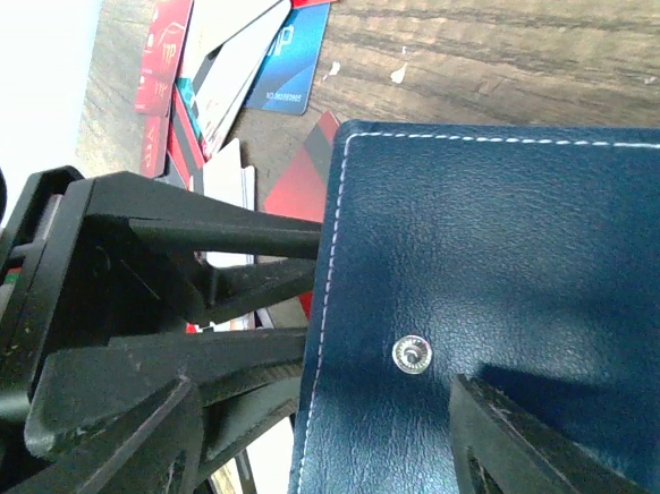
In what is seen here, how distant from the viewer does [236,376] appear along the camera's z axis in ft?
0.326

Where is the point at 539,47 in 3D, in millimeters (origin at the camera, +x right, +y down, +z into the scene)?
(50, -48, 106)

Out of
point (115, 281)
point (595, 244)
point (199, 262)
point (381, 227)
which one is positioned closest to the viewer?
point (595, 244)

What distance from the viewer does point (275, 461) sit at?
0.174 meters

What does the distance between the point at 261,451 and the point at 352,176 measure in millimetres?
131

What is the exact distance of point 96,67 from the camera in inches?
18.34

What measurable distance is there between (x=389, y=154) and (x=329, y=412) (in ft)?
0.205

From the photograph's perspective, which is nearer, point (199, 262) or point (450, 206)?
point (450, 206)

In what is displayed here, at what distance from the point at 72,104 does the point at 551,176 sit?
0.628 metres

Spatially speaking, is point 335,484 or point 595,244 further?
point 335,484

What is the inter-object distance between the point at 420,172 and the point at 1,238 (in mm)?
115

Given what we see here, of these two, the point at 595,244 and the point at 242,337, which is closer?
the point at 595,244

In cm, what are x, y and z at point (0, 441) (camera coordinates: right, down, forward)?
(-7.3, 4.3, 9.5)

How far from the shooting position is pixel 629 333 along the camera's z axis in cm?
7.7

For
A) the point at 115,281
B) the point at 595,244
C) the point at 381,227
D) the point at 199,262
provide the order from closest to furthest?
the point at 595,244
the point at 381,227
the point at 115,281
the point at 199,262

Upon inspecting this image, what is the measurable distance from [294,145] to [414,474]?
127mm

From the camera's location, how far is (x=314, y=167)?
0.168 m

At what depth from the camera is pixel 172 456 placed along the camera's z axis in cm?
8.3

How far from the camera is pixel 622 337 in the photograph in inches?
3.06

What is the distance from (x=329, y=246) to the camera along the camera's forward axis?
0.105 m

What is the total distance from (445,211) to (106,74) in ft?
1.481

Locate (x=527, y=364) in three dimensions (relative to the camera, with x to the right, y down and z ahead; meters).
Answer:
(0.038, 0.022, 0.085)

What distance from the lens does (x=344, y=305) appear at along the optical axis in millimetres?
103
